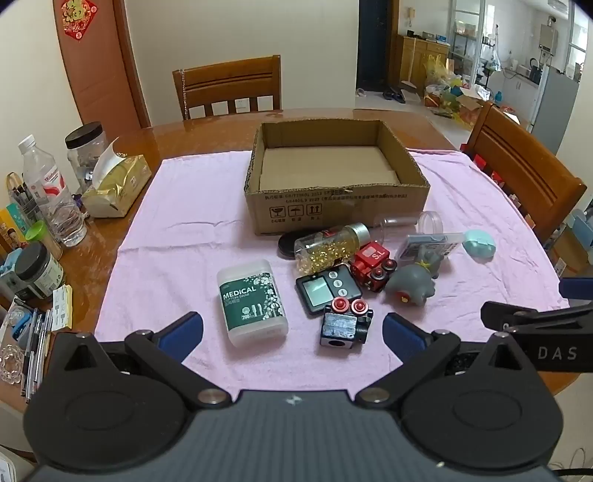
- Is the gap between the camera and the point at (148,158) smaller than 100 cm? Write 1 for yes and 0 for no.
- 1
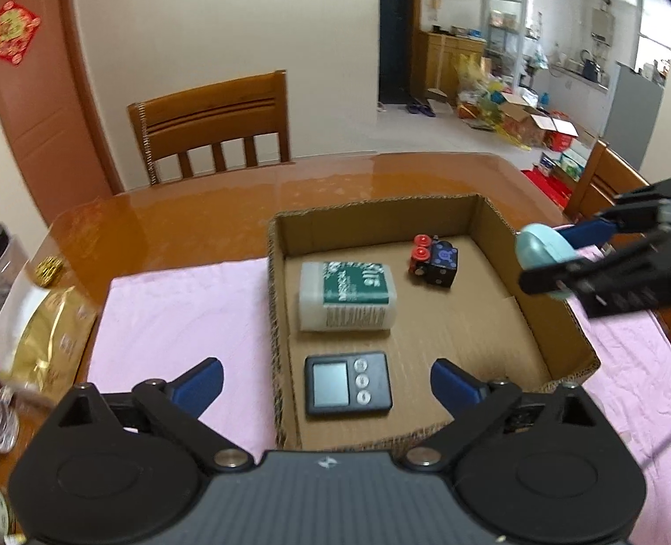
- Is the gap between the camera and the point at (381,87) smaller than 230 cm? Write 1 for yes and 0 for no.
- 0
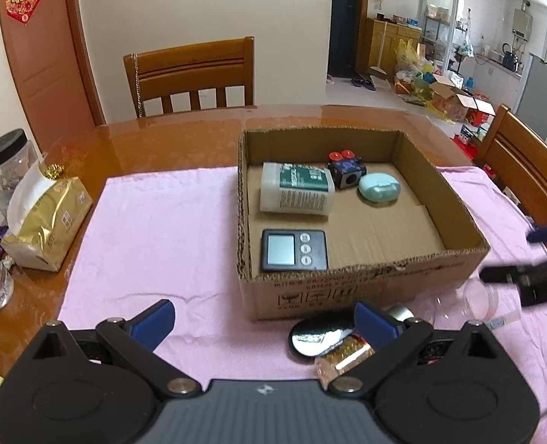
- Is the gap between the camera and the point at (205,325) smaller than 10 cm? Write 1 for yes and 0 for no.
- 0
